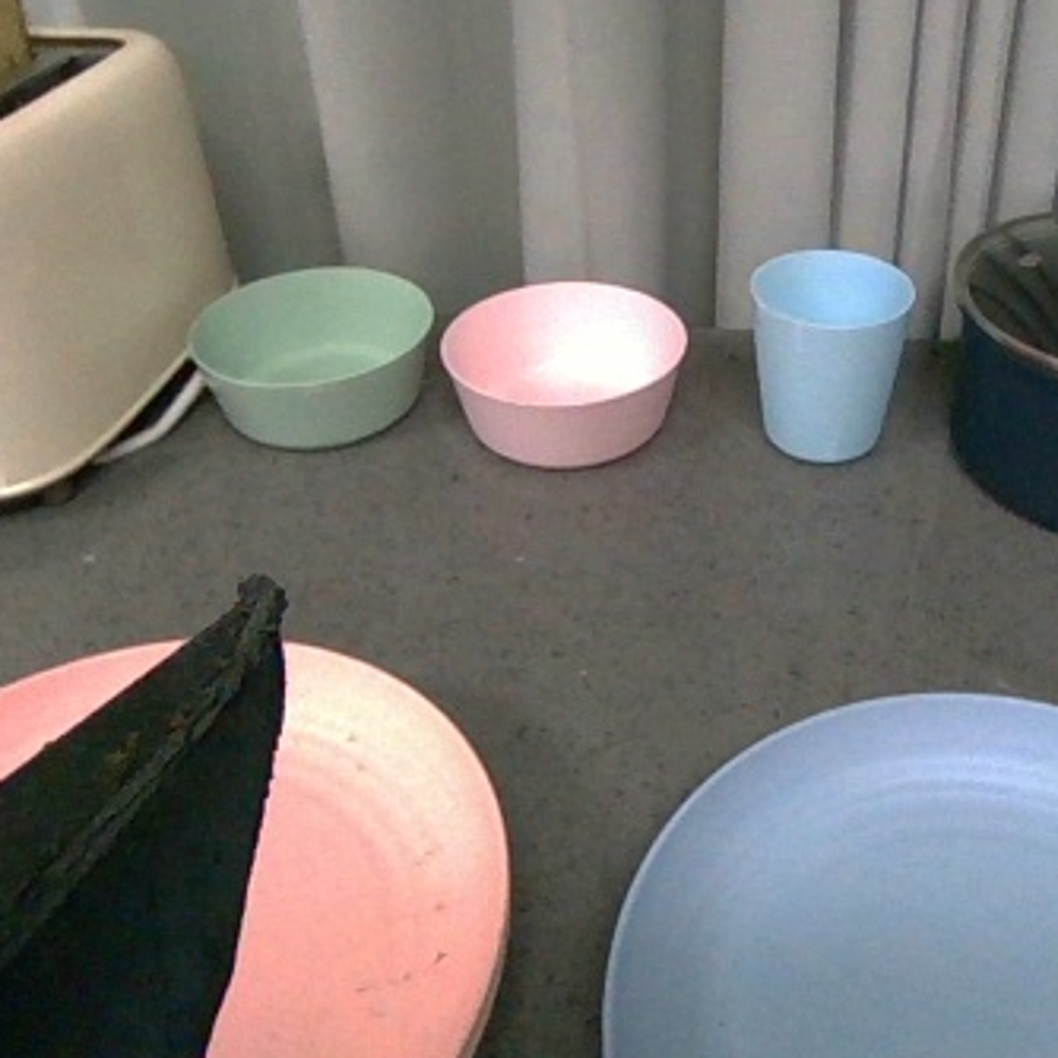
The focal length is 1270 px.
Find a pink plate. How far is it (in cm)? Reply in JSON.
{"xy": [378, 898], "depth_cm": 37.8}
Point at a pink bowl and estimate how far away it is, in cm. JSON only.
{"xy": [559, 372], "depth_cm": 64.5}
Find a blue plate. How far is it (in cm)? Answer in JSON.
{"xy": [961, 898], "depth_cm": 38.9}
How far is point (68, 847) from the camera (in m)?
0.070
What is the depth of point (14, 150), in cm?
50.9
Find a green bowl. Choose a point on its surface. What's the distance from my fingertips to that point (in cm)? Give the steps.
Where the fingertips would meet: pixel (790, 640), depth ≈ 10.0 cm
Green bowl: pixel (305, 356), depth ≈ 65.7 cm
Forward = object depth - fingertip depth = 65.7 - 10.0 = 55.7 cm
Right of the fingertips ≈ -20.9 cm
Down from the fingertips ≈ -2.3 cm
Straight-line distance = sqrt(forward^2 + right^2 + down^2) = sqrt(55.7^2 + (-20.9)^2 + (-2.3)^2) = 59.5 cm
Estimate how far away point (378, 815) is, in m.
0.400
